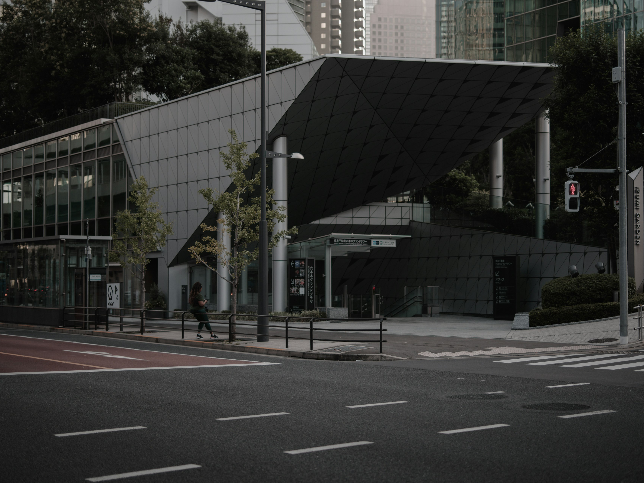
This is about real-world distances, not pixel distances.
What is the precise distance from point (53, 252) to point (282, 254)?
10.8 m

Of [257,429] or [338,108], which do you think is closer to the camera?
[257,429]

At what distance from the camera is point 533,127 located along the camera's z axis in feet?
196

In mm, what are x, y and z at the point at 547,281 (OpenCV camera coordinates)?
(11135, 1965, 35099)

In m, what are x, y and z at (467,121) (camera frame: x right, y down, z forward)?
(8.16, -6.71, 39.77)

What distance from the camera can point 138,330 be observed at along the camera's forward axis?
27.8 metres

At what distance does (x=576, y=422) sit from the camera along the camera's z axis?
866cm

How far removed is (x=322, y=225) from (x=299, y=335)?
21.4 m

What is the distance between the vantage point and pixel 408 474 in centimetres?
622

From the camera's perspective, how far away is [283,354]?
61.6 ft

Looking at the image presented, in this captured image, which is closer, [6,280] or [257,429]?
[257,429]

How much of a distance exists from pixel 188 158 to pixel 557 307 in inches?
880

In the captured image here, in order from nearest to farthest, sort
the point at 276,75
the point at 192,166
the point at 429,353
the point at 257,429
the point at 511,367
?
the point at 257,429
the point at 511,367
the point at 429,353
the point at 276,75
the point at 192,166

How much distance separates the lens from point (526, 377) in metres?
13.4

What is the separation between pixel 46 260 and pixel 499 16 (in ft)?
203

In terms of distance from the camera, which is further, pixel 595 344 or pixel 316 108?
pixel 316 108

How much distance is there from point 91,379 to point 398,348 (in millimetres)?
8951

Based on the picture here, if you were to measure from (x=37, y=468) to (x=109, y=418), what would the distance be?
2607 millimetres

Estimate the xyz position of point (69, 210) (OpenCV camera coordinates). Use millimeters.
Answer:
(-17353, -2124, 48615)

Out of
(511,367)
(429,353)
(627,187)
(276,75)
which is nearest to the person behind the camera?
(511,367)

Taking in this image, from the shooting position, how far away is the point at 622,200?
20.7m

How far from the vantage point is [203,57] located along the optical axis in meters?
60.1

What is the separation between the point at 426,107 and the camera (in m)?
36.4
